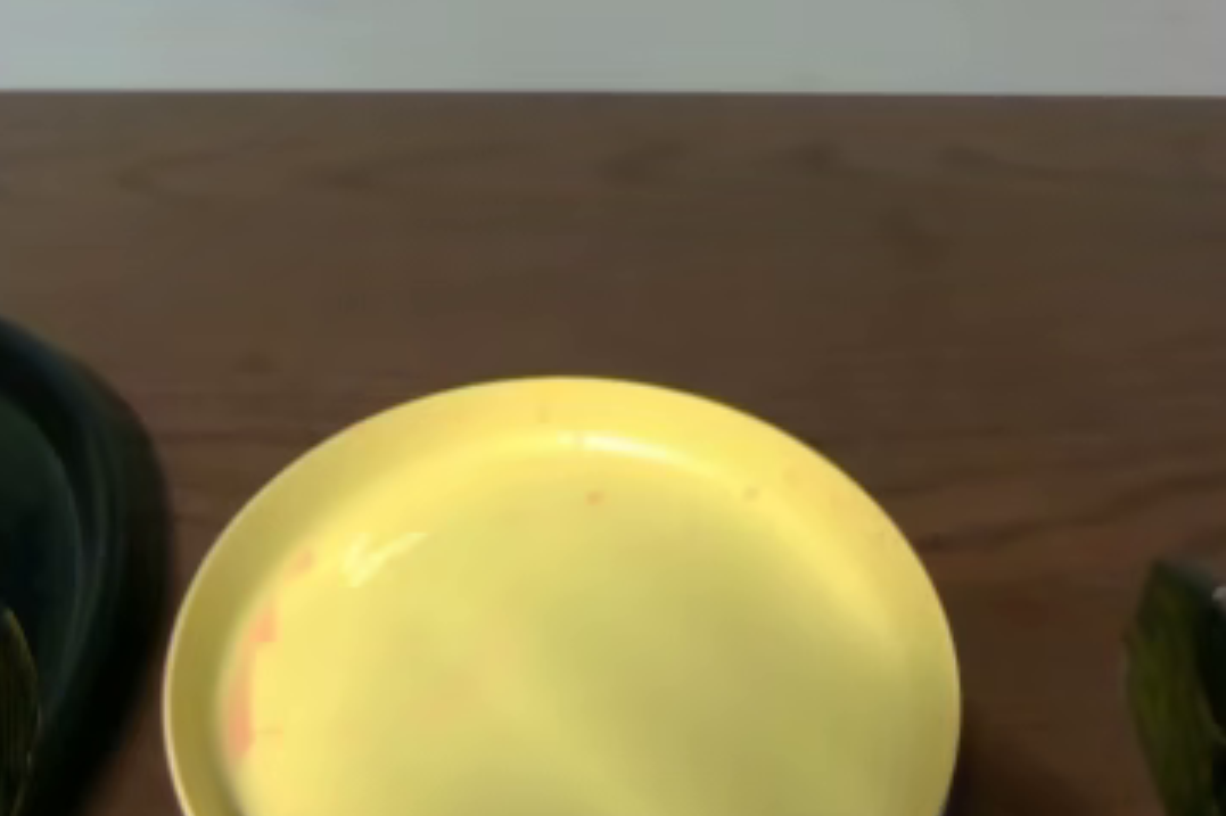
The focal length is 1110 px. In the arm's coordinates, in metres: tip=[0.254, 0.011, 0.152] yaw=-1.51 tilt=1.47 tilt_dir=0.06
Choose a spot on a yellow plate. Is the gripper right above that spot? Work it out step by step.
Yellow plate: pixel (565, 633)
Going straight down, the gripper lands: below the picture
Error right in the picture ≈ 0.001 m
Error up in the picture ≈ 0.136 m
Picture right, in the arm's axes = (cos(yaw), sin(yaw)) = (cos(-1.51), sin(-1.51)) = (0.061, -0.998)
Picture up, in the arm's axes = (-sin(yaw), cos(yaw)) = (0.998, 0.061)
Move = error right · picture right + error up · picture up = 0.001 · (0.061, -0.998) + 0.136 · (0.998, 0.061) = (0.136, 0.007) m
Goal = tip + move = (0.254, 0.011) + (0.136, 0.007) = (0.390, 0.018) m
Distance to move = √(0.136² + 0.007²) = 0.136 m
Lined up (within 0.02 m)? 0.136 ≥ 0.02, so no
